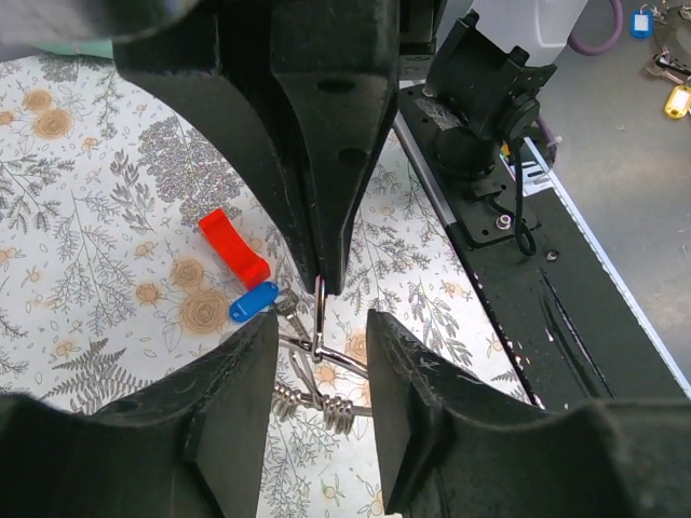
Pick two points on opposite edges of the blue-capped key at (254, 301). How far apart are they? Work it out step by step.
Physical span ≈ 4.7 cm
Edge pixels: (231, 317), (276, 287)
Apparent span = √((276 − 231)² + (317 − 287)²) = 54 px
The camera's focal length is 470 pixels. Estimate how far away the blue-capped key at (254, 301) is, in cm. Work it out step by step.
Distance = focal length × physical span / apparent span = 470 × 4.7 / 54 = 40.9 cm
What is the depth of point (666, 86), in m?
0.525
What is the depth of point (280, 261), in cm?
43.0
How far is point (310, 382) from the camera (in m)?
0.381
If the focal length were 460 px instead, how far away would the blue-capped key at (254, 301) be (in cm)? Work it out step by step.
Distance = focal length × physical span / apparent span = 460 × 4.7 / 54 = 40.0 cm
